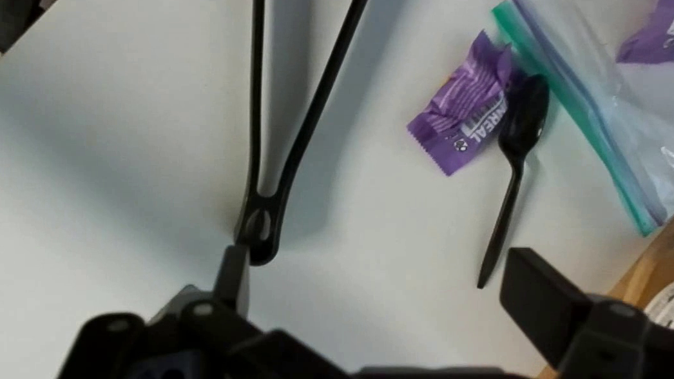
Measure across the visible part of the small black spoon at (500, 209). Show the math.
Real size ≈ 13.7 cm
Endpoints: (482, 287), (534, 74)
Size in pixels = √((534 - 482)² + (287 - 74)²) = 219 px
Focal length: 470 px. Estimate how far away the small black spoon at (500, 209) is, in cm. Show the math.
Distance from the camera = focal length · real size / size in pixels = 470 · 13.7 / 219 = 29.4 cm
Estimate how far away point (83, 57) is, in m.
0.243
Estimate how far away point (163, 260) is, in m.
0.280
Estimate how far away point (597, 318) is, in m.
0.113
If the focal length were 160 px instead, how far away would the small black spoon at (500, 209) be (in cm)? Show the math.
Distance from the camera = focal length · real size / size in pixels = 160 · 13.7 / 219 = 10.0 cm
